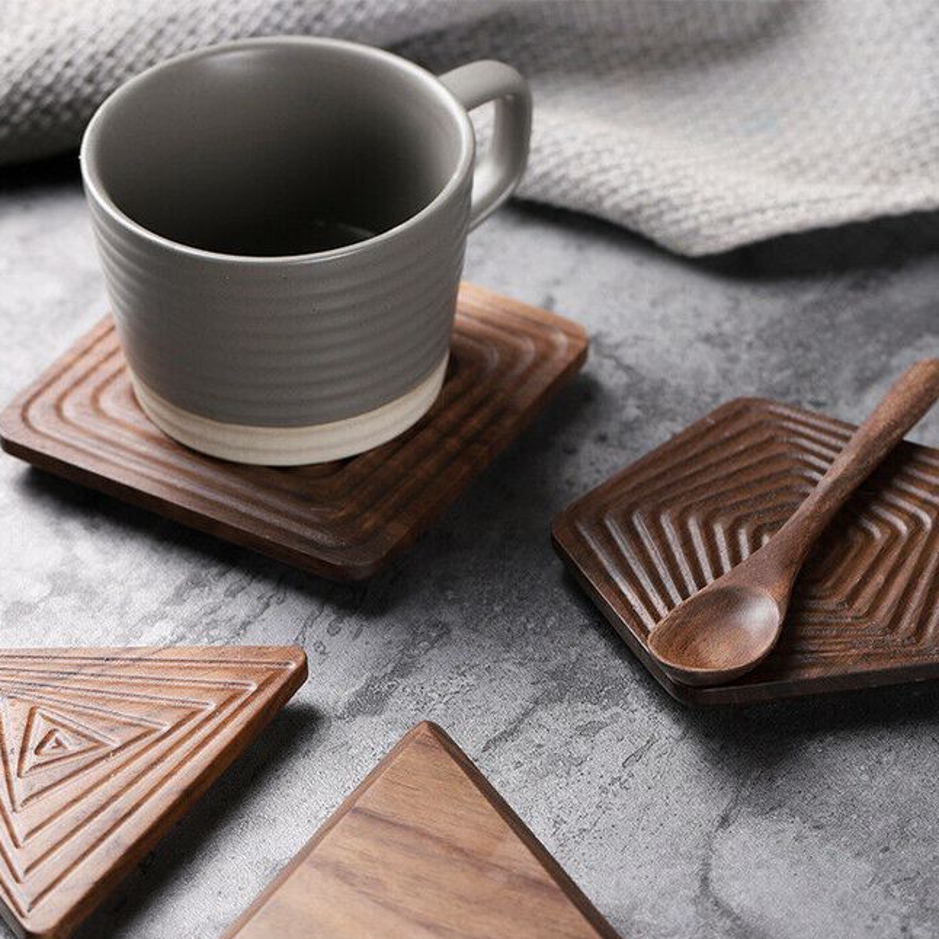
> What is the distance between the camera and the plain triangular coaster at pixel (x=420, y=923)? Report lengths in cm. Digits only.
44.4
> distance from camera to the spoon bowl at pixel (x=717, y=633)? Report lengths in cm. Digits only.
49.0
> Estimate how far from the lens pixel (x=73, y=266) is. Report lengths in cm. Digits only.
61.8
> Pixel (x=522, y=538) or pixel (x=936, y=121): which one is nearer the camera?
pixel (x=522, y=538)
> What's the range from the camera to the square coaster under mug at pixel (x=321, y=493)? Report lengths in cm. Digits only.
52.8
